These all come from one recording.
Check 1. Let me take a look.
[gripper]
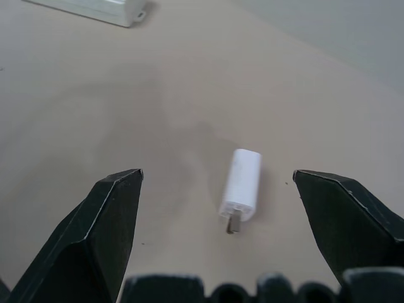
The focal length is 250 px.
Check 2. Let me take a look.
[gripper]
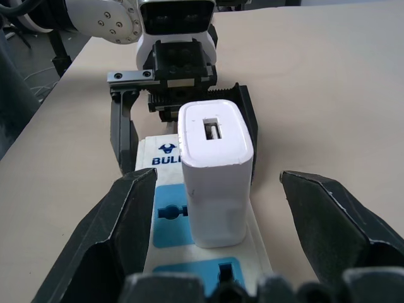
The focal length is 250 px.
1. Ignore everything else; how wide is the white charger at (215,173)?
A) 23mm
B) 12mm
A
